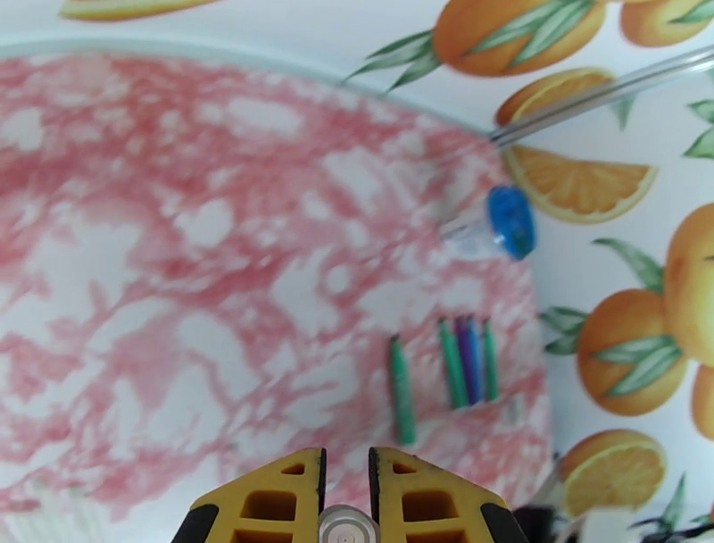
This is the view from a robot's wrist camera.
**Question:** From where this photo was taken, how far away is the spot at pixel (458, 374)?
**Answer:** About 43.8 centimetres

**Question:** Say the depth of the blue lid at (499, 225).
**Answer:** About 40.3 centimetres

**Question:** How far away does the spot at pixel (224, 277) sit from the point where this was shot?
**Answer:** About 28.7 centimetres

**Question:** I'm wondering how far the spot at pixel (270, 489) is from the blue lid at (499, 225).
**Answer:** About 39.7 centimetres

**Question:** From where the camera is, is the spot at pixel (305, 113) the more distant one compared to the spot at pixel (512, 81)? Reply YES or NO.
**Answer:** NO

